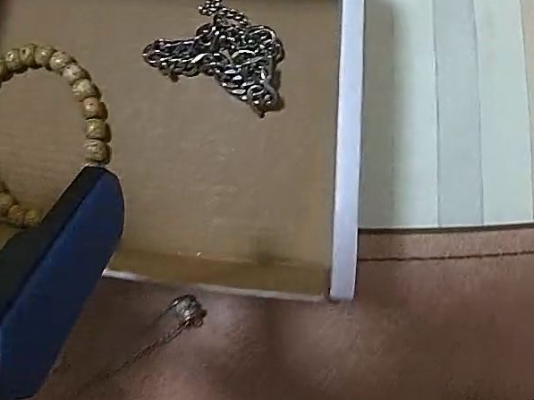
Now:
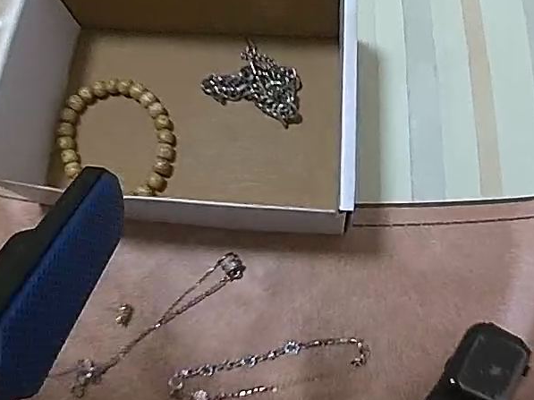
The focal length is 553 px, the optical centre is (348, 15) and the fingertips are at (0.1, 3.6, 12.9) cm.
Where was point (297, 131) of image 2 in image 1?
[276, 121]
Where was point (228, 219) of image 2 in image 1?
[182, 256]
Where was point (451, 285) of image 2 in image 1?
[484, 341]
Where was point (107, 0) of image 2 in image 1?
out of view
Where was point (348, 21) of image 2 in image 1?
out of view
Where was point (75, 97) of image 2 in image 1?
out of view
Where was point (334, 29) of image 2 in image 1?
out of view
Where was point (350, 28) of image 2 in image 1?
out of view
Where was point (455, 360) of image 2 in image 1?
out of view
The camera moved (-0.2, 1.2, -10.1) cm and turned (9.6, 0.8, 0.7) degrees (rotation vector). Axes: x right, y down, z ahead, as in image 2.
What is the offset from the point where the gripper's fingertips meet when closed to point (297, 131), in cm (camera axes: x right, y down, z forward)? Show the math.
In image 1: (276, 121)
Lens distortion: small
Without the rotation = (276, 121) rotated by (-9.6, -0.8, -0.7) degrees = (266, 223)
Disparity in y = 223 - 131 = 92 px
Pixels from centre = 223 - 15 = 208 px
Depth = (focal length * move down - pixels from centre * move ahead) / disparity = (553 * 1.2 - 208 * (-10.1)) / 92 = (663.6 - (-2100.8)) / 92 = 2764.4 / 92 = 30.0 cm
Right of the camera = (x - centre x) * depth / focal length = (297 - 348) * 30.0 / 553 = -2.8 cm
Down from the camera = (y - centre y) * depth / focal length = (131 - 15) * 30.0 / 553 = 6.3 cm
From the fingertips = (right, down, depth) - fingertips = (-2.8, 6.3, 30.0) - (0.1, 3.6, 12.9) = (-2.9, 2.7, 17.1) cm
Between the fingers? no
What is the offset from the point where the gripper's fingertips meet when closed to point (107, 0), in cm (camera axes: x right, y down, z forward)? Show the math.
In image 1: out of view, so can't triangulate
Depth by eye ≈ 29.8 cm
Right of the camera ≈ -13.9 cm
Down from the camera ≈ -0.9 cm
From the fingertips = (right, down, depth) - fingertips = (-13.9, -0.9, 29.8) - (0.1, 3.6, 12.9) = (-14.0, -4.5, 16.9) cm
Between the fingers? no
